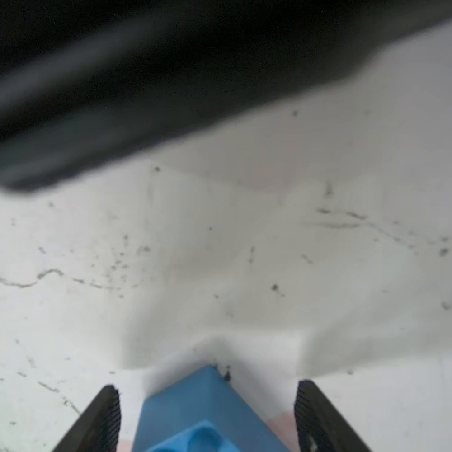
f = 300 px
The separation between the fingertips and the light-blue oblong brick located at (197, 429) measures 0.8 cm.
